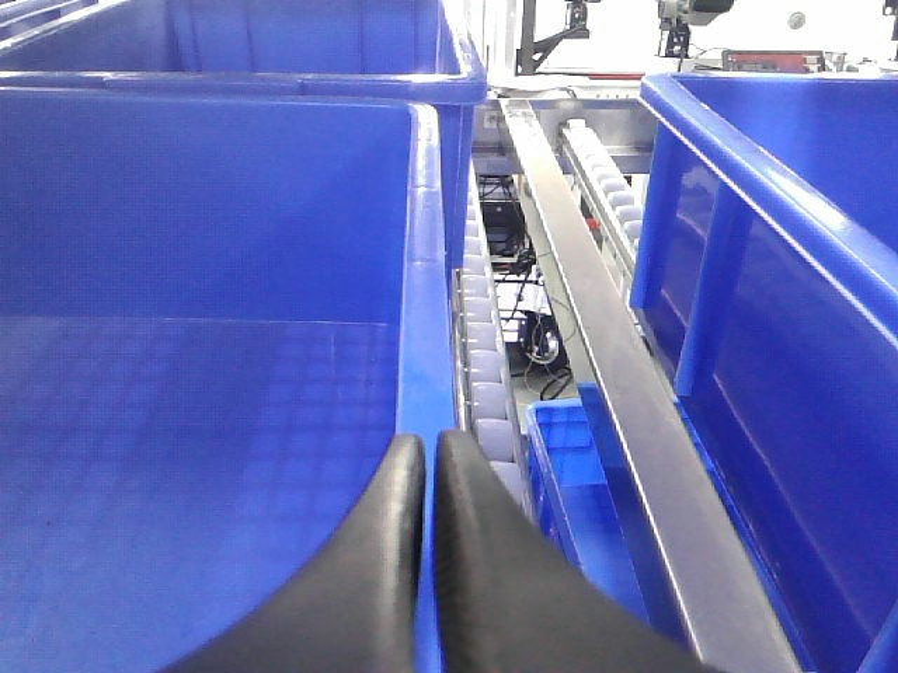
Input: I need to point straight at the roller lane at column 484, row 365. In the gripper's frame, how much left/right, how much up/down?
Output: 4.1 centimetres to the right, 14.4 centimetres down
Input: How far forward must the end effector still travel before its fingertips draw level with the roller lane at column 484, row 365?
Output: 33.1 centimetres
